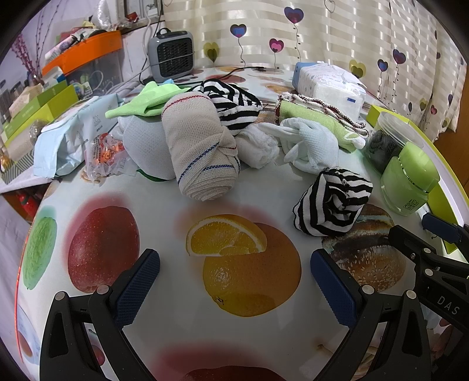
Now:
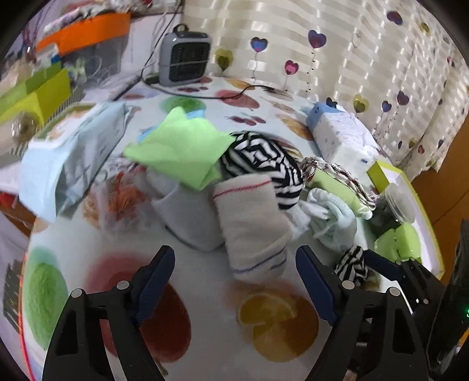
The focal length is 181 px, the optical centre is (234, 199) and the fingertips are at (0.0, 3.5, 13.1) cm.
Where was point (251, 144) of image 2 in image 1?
[204, 86]
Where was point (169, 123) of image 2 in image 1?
[143, 92]
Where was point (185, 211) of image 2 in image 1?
[143, 140]
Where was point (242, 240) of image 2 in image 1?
[176, 143]
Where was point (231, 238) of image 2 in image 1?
[170, 146]
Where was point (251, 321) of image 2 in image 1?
[202, 250]
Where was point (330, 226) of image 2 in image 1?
[299, 143]
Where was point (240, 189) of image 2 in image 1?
[174, 103]
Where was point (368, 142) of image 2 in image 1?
[349, 80]
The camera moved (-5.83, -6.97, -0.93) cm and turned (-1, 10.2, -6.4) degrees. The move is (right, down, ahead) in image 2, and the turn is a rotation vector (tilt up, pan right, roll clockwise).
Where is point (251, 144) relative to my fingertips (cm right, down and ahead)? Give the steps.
Same point in image 1: (204, 86)
Lens distortion: too large to triangulate
Depth ≈ 15.2 cm
Right of the camera ≈ 1.5 cm
Down from the camera ≈ -4.8 cm
Offset = (right, down, depth) − fingertips = (1.5, -4.8, 15.2) − (0.0, 3.5, 13.1) = (1.5, -8.3, 2.1) cm
Between the fingers? no
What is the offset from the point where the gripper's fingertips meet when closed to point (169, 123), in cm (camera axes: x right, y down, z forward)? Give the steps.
Same point in image 1: (143, 92)
Lens distortion: too large to triangulate
Depth ≈ 15.3 cm
Right of the camera ≈ -6.1 cm
Down from the camera ≈ -7.1 cm
Offset = (right, down, depth) − fingertips = (-6.1, -7.1, 15.3) − (0.0, 3.5, 13.1) = (-6.1, -10.6, 2.2) cm
Between the fingers? no
